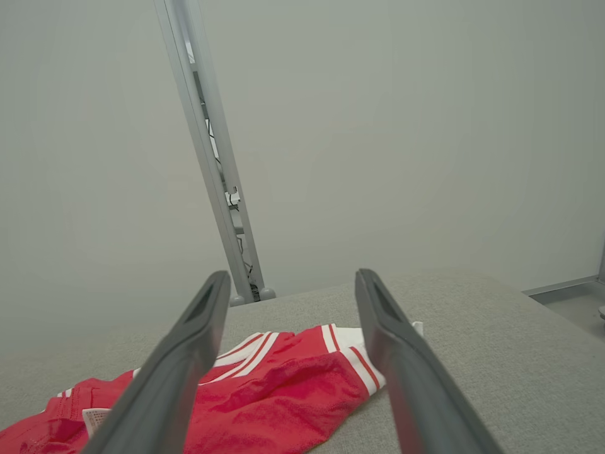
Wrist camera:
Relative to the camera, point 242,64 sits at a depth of 62 cm.
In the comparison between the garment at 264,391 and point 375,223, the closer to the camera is the garment at 264,391.
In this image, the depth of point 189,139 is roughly 64 cm.
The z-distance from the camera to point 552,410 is 23 cm.
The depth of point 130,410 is 5 cm.
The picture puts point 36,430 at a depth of 22 cm.
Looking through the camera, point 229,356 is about 32 cm away.
